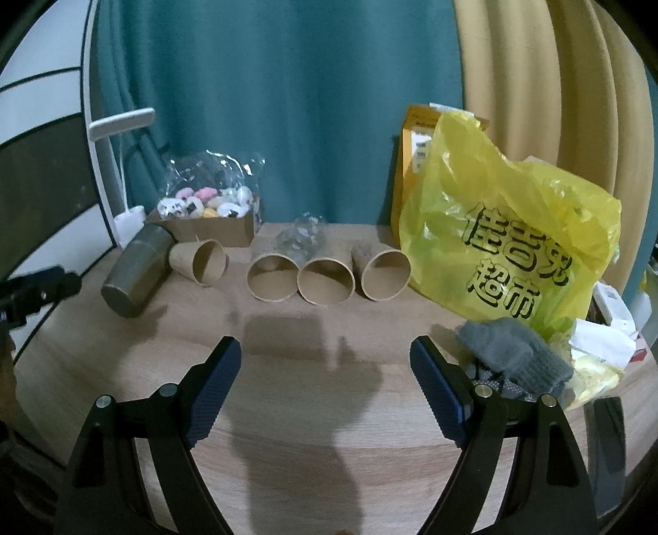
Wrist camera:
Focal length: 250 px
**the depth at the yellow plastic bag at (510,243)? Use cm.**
26.2

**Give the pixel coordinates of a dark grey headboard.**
dark grey headboard not found

